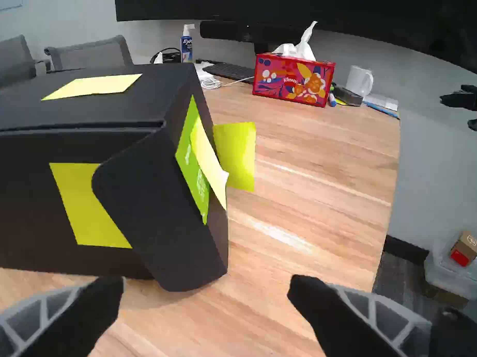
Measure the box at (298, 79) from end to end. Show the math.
True span: about 22.4 cm
Edge pixels: (255, 71), (330, 85)
Span in pixels = sqrt((330 - 255)^2 + (85 - 71)^2) = 76 px
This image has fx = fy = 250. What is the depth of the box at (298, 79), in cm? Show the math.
Depth = focal length * true span / span in pixels = 250 * 22.4 / 76 = 73.7 cm
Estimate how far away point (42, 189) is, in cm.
17.5
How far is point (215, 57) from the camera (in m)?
1.235
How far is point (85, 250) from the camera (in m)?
0.218
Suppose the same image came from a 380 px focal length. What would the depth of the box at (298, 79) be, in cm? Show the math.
Depth = focal length * true span / span in pixels = 380 * 22.4 / 76 = 112.0 cm
